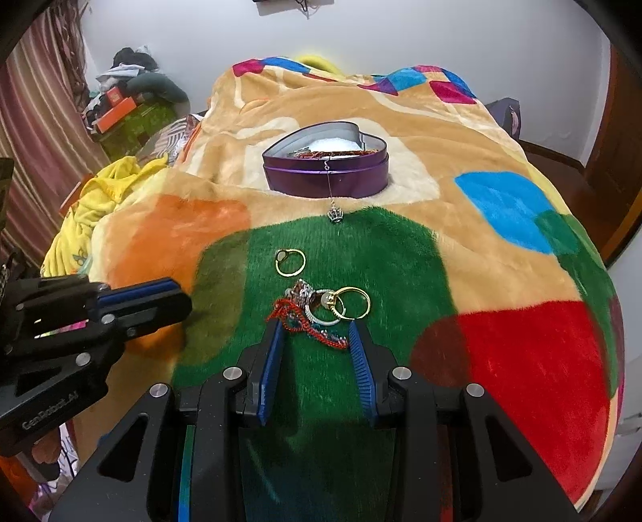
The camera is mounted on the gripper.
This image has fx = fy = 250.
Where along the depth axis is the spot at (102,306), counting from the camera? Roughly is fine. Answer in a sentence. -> The spot at (102,306) has a depth from the camera of 0.09 m.
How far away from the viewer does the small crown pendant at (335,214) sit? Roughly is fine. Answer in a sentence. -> The depth at the small crown pendant at (335,214) is 0.16 m.
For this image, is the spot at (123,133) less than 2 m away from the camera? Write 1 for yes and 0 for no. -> 1
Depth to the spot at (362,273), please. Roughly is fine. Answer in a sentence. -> Relative to the camera, the spot at (362,273) sits at a depth of 0.14 m.
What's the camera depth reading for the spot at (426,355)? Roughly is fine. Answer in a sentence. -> From where the picture was taken, the spot at (426,355) is about 0.10 m away.
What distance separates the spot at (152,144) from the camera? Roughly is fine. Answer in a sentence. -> The estimated depth of the spot at (152,144) from the camera is 0.92 m.
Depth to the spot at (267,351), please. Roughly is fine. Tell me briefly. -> The depth of the spot at (267,351) is 0.09 m.
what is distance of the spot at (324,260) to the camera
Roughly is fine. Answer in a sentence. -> Measured from the camera, the spot at (324,260) is 0.15 m away.
